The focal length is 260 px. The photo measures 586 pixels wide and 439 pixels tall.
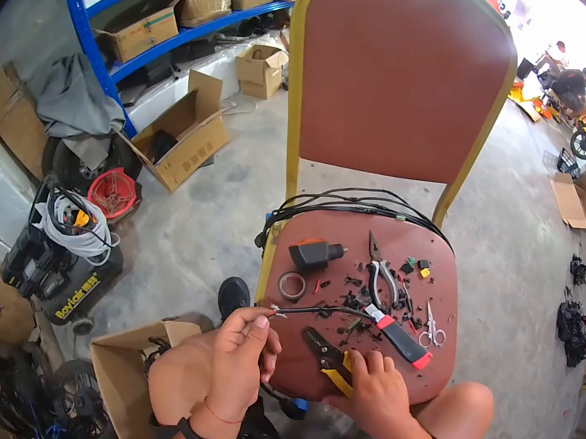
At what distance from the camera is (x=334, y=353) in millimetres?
384

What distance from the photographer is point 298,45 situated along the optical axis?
0.336m

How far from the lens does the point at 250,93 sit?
4.454 feet

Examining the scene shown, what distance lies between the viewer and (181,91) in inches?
44.06

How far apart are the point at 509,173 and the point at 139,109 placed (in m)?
2.063

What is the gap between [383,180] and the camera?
3.693 feet

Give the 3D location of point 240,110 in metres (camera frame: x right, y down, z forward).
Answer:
(-0.297, -0.590, 1.290)

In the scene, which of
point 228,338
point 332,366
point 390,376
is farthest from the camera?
point 332,366

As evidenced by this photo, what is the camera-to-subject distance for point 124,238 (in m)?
0.990

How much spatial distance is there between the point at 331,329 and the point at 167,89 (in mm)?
1271

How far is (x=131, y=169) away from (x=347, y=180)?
107.8 centimetres

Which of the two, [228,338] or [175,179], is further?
[175,179]

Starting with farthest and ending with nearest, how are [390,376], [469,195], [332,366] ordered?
1. [469,195]
2. [332,366]
3. [390,376]

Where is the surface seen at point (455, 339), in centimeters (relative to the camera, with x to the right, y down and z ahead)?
(30.9, 23.5, 38.3)

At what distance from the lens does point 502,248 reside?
36.99 inches

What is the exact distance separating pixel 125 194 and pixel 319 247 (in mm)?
1108

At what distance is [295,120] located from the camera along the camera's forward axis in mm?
445

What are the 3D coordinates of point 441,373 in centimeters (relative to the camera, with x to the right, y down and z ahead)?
(26.6, 28.6, 34.8)

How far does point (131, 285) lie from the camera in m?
0.910

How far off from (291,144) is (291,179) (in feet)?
0.304

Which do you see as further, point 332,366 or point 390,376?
point 332,366

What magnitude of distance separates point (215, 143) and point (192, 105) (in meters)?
0.257
